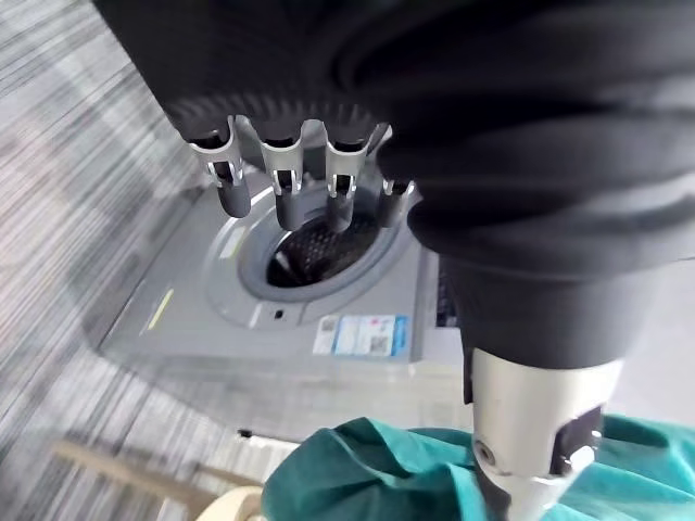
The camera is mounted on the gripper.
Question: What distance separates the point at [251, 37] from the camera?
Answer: 63mm.

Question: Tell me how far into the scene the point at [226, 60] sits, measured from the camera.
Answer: 72mm.

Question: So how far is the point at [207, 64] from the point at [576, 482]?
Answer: 275mm.

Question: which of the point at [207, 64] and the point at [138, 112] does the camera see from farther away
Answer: The point at [138, 112].

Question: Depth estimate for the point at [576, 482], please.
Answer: 201mm.

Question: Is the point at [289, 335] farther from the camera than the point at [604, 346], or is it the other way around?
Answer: The point at [289, 335].

